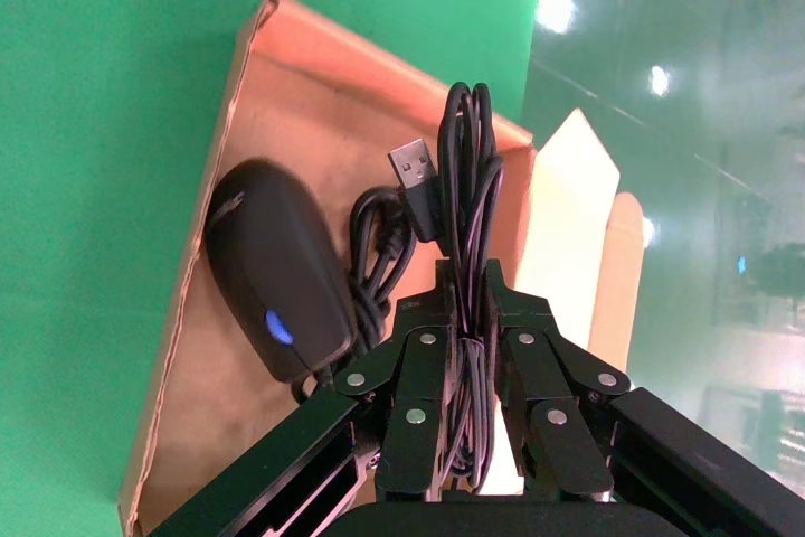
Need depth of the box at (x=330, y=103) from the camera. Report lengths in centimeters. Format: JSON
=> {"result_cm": 26.9}
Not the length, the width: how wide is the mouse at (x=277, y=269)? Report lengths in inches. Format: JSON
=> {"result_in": 2.2}
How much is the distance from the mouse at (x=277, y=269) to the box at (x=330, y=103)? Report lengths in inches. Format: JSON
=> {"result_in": 4.2}
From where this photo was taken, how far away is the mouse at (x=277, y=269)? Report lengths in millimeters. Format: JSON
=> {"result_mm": 215}
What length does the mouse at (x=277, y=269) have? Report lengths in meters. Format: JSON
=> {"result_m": 0.098}
